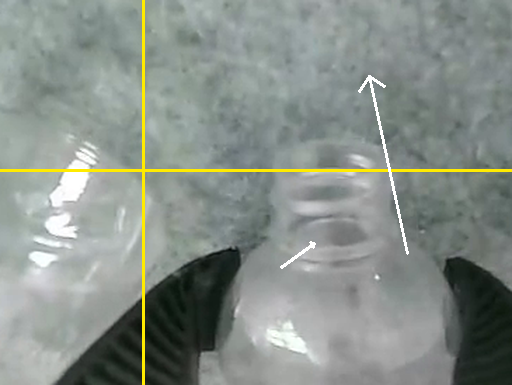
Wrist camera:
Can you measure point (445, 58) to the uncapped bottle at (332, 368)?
Roughly 6.0 centimeters in a straight line.

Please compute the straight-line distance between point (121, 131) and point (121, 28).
approx 1.9 centimeters

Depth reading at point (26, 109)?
Approximately 12.5 centimeters.

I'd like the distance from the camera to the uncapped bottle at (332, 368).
11.3 centimeters, roughly.

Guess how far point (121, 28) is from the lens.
11.7 centimeters, roughly.

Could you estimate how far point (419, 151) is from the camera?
12.1 centimeters from the camera.

